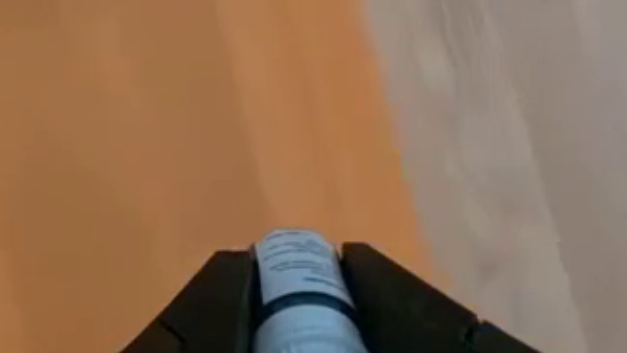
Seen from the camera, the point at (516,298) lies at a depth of 32.7 cm.
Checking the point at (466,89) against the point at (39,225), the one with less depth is the point at (39,225).
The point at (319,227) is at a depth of 30.5 cm.
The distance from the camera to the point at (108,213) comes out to 28.3 cm.
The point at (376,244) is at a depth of 31.1 cm.
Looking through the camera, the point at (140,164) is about 28.7 cm away.
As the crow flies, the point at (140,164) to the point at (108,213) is 2.8 cm.
